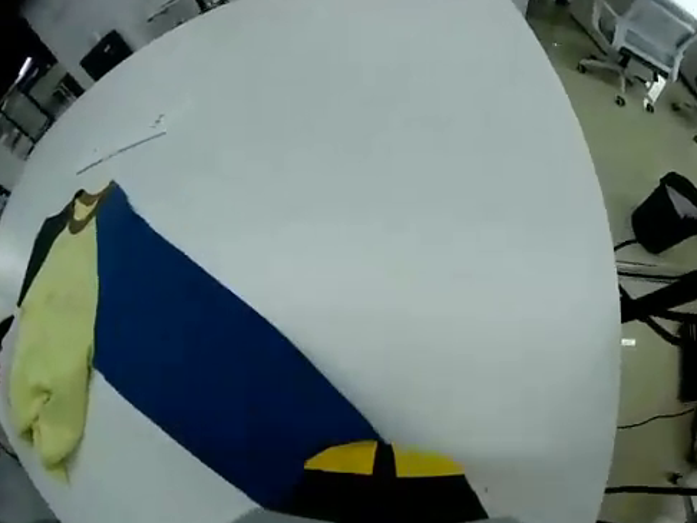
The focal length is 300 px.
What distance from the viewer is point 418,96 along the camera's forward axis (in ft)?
0.735

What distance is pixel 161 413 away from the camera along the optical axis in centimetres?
16.3

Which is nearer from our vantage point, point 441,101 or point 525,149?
point 525,149

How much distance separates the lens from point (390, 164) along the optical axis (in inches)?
7.87

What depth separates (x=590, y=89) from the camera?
1.190 meters

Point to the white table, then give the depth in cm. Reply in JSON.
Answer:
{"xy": [375, 149], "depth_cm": 20.8}

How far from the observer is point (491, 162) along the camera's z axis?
0.186 metres

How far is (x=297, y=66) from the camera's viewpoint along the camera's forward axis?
0.922 ft

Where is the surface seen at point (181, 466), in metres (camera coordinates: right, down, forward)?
(-0.122, 0.134, 0.150)

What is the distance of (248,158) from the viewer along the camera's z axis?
9.19 inches

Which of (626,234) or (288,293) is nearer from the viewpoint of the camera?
(288,293)

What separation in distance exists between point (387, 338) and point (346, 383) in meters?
0.033

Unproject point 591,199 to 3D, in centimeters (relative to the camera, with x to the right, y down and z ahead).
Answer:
(16.9, -5.1, 16.1)

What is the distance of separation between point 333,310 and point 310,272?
0.091ft

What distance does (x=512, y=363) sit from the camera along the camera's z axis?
5.37 inches

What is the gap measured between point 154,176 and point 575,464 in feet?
1.390

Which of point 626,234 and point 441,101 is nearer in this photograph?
point 441,101

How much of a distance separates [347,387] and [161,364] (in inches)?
5.37
